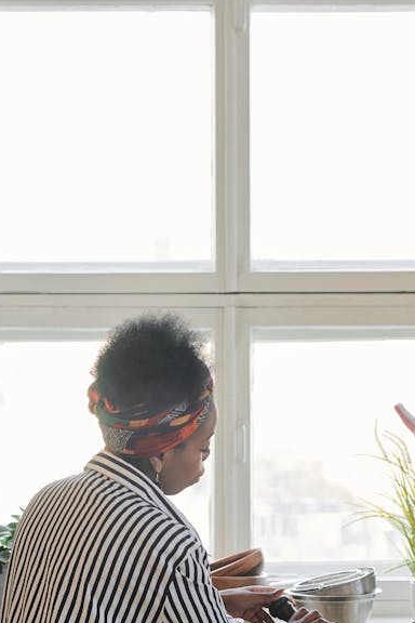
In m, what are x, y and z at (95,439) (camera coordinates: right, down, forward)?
(-0.26, 0.30, 2.68)

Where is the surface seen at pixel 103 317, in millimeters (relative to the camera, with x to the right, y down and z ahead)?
(-238, 14, 2627)

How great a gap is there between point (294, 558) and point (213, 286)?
2.16 feet

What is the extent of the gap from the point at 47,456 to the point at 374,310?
832 mm

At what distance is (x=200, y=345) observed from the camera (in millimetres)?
1892

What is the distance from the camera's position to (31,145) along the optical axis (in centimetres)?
272

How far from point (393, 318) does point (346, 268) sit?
0.16m

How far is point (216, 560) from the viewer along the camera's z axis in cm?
245

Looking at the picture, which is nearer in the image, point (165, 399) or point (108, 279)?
point (165, 399)

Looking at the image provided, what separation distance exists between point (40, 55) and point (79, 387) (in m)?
0.79

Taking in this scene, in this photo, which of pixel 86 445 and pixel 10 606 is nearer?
pixel 10 606

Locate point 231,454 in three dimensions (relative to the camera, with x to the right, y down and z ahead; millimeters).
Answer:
(56, 329, 2624)

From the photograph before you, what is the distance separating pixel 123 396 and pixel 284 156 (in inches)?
42.3

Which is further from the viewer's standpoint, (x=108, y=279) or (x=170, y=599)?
(x=108, y=279)

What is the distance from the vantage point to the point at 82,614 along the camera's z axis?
1.61 m

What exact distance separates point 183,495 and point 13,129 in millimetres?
948

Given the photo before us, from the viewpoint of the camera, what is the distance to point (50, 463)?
8.76 ft

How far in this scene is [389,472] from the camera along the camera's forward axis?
2637 mm

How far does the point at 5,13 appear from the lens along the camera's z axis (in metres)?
2.73

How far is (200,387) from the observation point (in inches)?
72.4

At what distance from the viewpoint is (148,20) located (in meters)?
2.72
